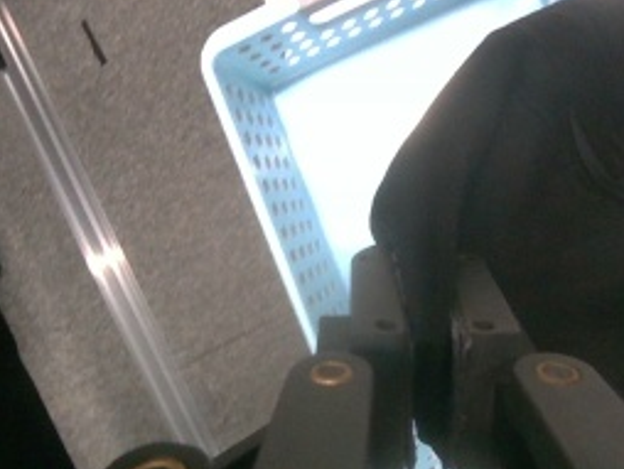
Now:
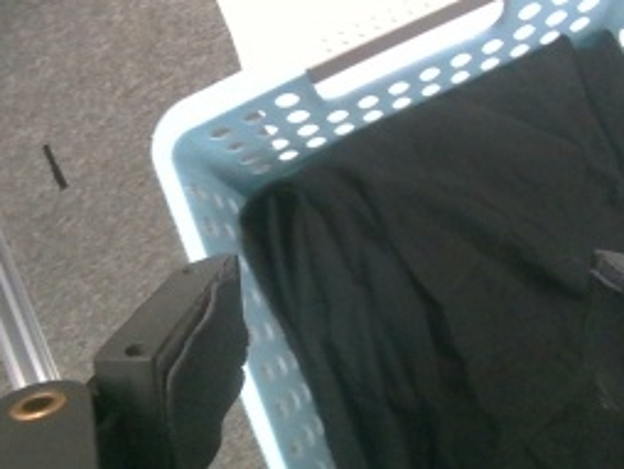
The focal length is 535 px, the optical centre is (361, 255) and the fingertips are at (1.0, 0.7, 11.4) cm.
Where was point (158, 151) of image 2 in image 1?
[203, 62]
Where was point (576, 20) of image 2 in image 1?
out of view
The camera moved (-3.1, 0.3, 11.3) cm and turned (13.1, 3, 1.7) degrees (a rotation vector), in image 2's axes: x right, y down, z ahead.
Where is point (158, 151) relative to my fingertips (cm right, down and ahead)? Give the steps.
In image 1: (203, 62)
Lens distortion: small
Without the rotation = (203, 62) rotated by (-13.1, -3, -1.7) degrees = (177, 195)
Parallax in y = 195 − 151 = 44 px
Pixels from centre = 195 − 255 = -60 px
Depth = (focal length × move down − pixels from centre × move ahead) / parallax = (535 × 0.3 − (-60) × 11.3) / 44 = (160.5 − (-678)) / 44 = 838.5 / 44 = 19.1 cm
Right of the camera = (x − centre x) × depth / focal length = (158 − 361) × 19.1 / 535 = -7.2 cm
Down from the camera = (y − centre y) × depth / focal length = (151 − 255) × 19.1 / 535 = -3.7 cm
From the fingertips = (right, down, depth) − fingertips = (-7.2, -3.7, 19.1) − (1.0, 0.7, 11.4) = (-8.2, -4.4, 7.7) cm
Between the fingers? no
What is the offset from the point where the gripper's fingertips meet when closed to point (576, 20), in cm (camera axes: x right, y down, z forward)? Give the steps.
In image 1: out of view, so can't triangulate
Depth ≈ 23.4 cm
Right of the camera ≈ 9.5 cm
Down from the camera ≈ -10.4 cm
From the fingertips = (right, down, depth) − fingertips = (9.5, -10.4, 23.4) − (1.0, 0.7, 11.4) = (8.5, -11.1, 12.0) cm
Between the fingers? no
